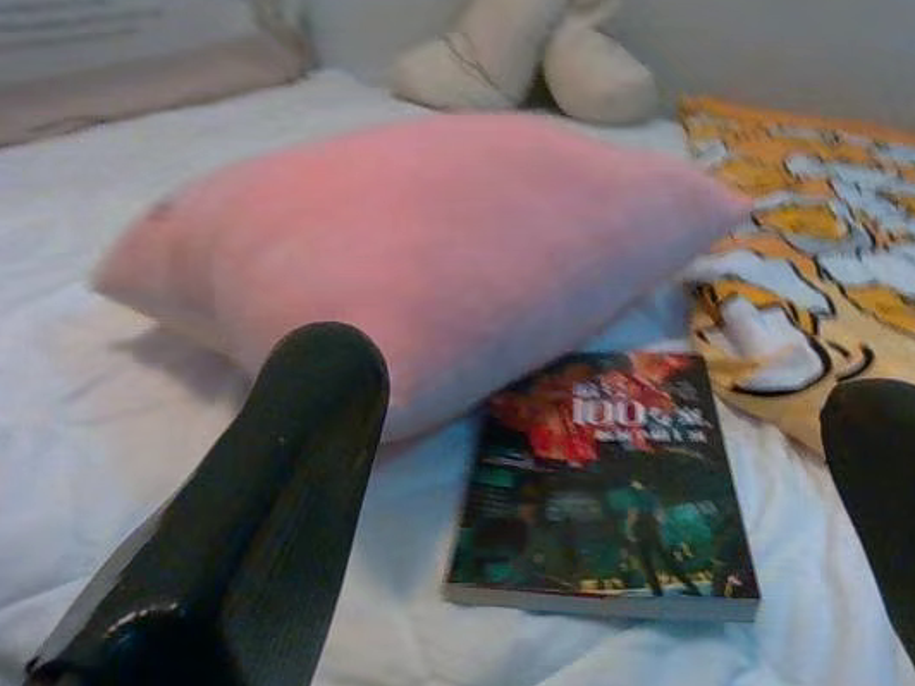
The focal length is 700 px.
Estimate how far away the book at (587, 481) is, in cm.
36.5
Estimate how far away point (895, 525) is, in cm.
8.6
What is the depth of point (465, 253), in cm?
35.7
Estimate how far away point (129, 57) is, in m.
0.98
